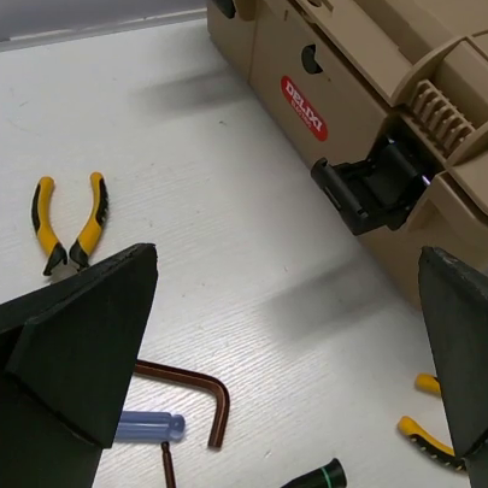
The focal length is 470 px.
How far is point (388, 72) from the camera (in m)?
0.299
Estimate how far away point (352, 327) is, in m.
0.403
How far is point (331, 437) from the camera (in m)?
0.351
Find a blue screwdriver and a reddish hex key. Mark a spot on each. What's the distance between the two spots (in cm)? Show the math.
Blue screwdriver: pixel (148, 429), depth ≈ 32.4 cm
Reddish hex key: pixel (197, 381), depth ≈ 35.0 cm
Offset in the image plane ≈ 3.7 cm
Depth offset = 35.0 − 32.4 = 2.6 cm
Total distance = √(offset in the image plane² + depth offset²) = √(3.7² + 2.6²) = 4.5 cm
